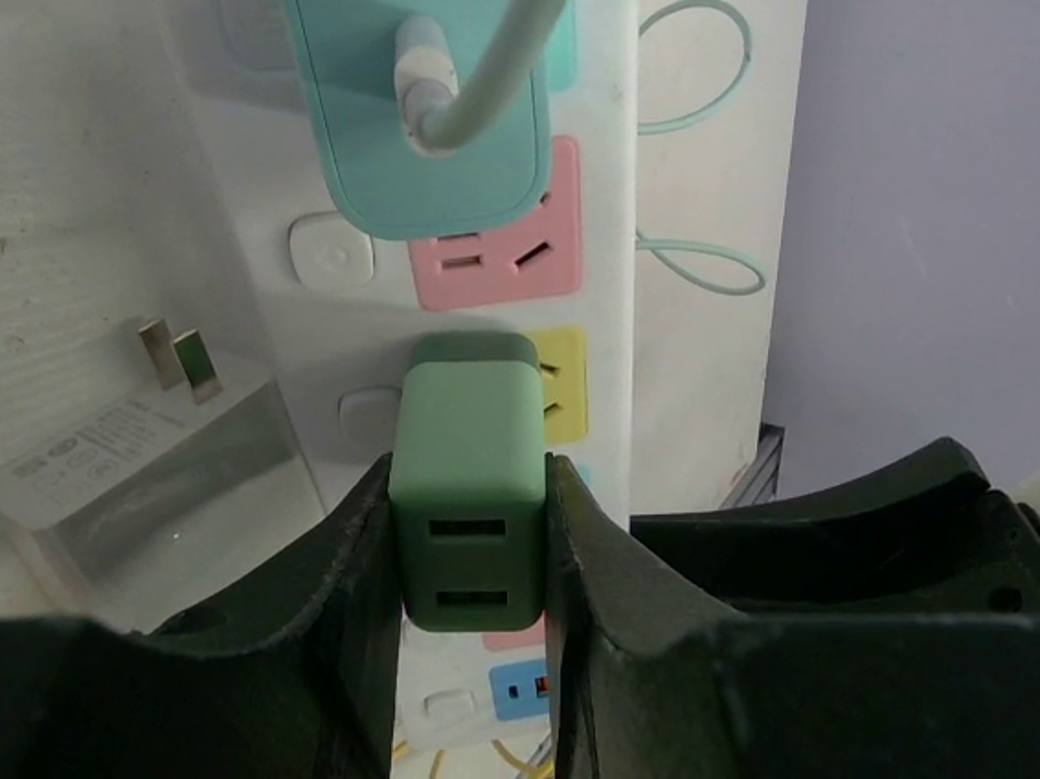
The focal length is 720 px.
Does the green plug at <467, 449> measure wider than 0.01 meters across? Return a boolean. true
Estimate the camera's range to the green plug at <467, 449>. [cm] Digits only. 12.3
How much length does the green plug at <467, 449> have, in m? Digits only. 0.057
